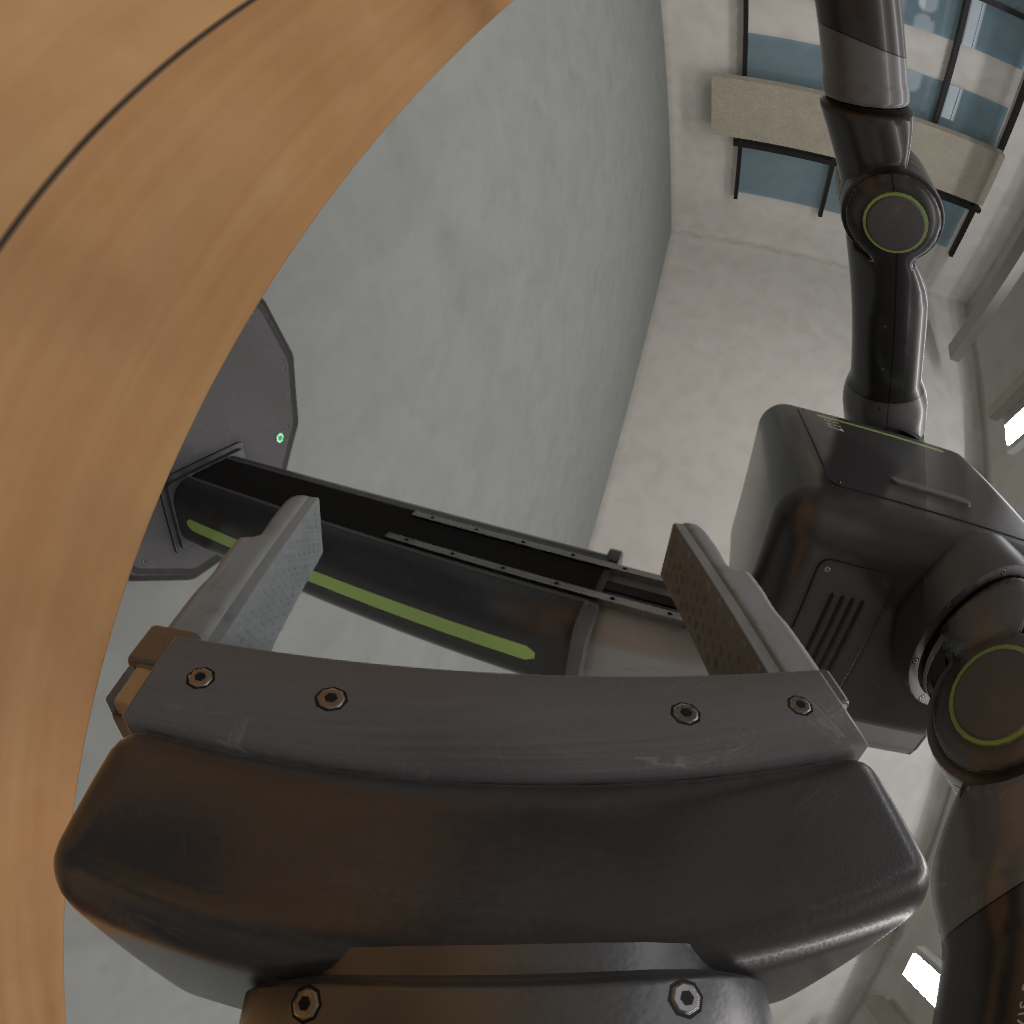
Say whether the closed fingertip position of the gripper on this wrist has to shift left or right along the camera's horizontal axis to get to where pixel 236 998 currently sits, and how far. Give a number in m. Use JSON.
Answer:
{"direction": "left", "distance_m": 0.033}

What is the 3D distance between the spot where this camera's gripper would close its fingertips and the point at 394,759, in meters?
0.107

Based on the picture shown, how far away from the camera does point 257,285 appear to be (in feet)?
0.680

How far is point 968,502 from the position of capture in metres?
0.303

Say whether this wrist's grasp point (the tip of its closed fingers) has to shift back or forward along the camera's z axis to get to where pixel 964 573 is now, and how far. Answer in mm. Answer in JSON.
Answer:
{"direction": "forward", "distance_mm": 82}

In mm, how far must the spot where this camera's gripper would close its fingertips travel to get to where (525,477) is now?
3115

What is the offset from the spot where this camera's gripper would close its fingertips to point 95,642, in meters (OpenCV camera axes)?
(-0.165, 0.045, 0.001)

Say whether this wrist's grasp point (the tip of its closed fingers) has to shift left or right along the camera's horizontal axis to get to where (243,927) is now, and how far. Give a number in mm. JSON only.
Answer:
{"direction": "left", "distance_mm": 21}

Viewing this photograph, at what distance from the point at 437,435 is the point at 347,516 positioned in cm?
145.9

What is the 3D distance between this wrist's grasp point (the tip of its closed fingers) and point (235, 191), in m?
0.185

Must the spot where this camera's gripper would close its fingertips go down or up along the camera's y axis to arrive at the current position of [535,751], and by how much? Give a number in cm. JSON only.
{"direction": "down", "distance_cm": 2.2}

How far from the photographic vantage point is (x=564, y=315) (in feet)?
10.632

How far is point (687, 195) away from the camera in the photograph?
6754 mm

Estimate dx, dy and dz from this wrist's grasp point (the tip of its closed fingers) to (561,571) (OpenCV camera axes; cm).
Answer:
(5.8, 5.6, 39.9)

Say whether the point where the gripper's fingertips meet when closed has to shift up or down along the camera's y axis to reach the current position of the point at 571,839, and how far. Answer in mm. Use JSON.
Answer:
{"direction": "down", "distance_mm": 28}

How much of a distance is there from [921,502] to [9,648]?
0.512m

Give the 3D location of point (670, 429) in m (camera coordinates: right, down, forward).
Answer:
(2.023, -1.053, 6.472)

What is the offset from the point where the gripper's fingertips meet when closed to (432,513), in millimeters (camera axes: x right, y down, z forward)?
(-95, -6, 492)

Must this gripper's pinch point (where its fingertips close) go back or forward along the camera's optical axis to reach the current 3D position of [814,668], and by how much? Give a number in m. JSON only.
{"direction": "back", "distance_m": 0.065}

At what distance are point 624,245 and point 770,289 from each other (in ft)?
12.406
